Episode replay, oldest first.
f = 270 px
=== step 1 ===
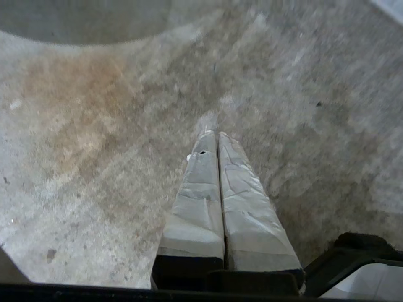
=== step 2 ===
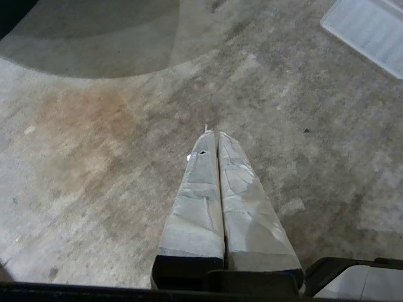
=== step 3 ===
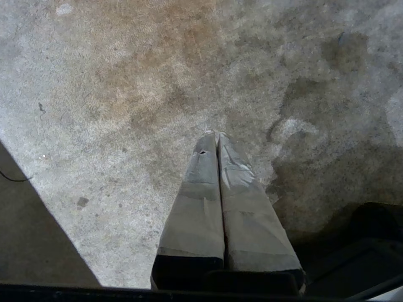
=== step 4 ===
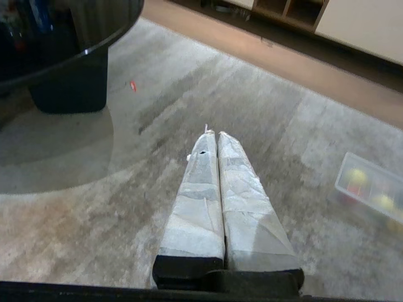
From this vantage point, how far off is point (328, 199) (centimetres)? 88.9 centimetres.
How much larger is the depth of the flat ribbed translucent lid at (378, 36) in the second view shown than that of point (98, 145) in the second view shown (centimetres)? 10.6 centimetres.
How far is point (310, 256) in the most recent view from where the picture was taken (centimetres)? 76.0 centimetres.
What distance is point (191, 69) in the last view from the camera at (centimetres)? 125.6 centimetres.
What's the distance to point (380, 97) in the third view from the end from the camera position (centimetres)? 70.5 centimetres.
